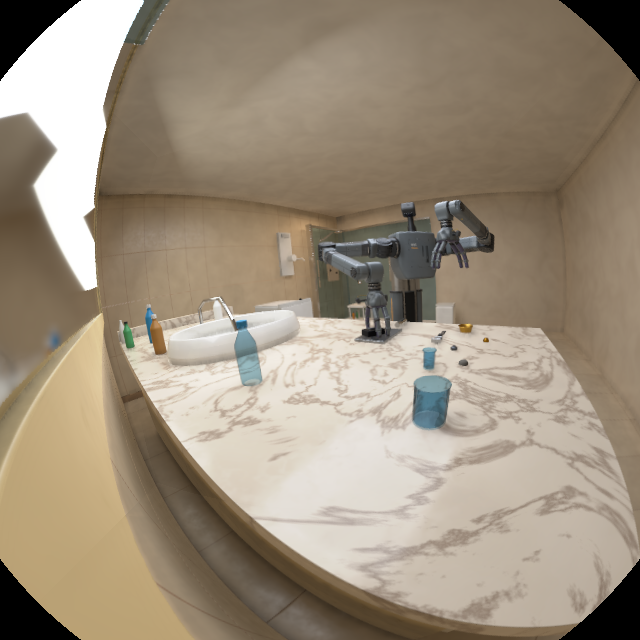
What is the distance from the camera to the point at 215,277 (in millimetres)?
3254

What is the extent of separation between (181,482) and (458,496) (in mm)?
1671

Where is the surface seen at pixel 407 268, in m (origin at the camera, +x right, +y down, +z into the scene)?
(0.538, -0.316, 1.390)

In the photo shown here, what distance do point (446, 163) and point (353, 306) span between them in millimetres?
3180

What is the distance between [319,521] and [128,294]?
10.351ft

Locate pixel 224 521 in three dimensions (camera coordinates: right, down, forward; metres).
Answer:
(-0.514, 1.084, 0.901)

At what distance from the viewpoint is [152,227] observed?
95.60 inches

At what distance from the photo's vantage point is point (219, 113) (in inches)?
50.09

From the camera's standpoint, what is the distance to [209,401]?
0.574 m

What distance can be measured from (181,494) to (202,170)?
3.068 metres

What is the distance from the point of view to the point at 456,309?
4219 millimetres

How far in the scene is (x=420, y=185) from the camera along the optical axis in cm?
332.4

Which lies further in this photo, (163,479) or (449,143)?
(449,143)

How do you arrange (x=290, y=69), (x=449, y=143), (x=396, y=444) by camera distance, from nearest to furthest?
(x=396, y=444)
(x=290, y=69)
(x=449, y=143)

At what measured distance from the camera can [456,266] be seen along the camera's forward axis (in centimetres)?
405.0

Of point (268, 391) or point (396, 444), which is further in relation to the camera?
point (268, 391)

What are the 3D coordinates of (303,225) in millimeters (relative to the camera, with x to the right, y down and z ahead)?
(-336, -1926, 4644)

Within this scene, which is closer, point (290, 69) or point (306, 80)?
point (290, 69)

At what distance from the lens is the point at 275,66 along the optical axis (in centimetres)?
88.7

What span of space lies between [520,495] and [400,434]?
24.4 centimetres

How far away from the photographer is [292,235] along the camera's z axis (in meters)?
4.423

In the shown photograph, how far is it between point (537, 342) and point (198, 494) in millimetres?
1924

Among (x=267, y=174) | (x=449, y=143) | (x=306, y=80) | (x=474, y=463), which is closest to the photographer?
(x=474, y=463)
